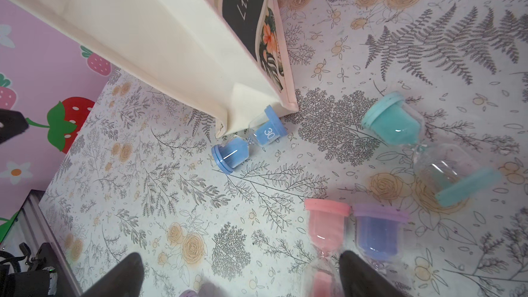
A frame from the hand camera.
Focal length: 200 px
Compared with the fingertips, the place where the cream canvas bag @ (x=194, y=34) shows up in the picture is higher.
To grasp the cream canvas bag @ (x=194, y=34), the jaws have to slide left.
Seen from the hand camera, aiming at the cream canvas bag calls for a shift up.
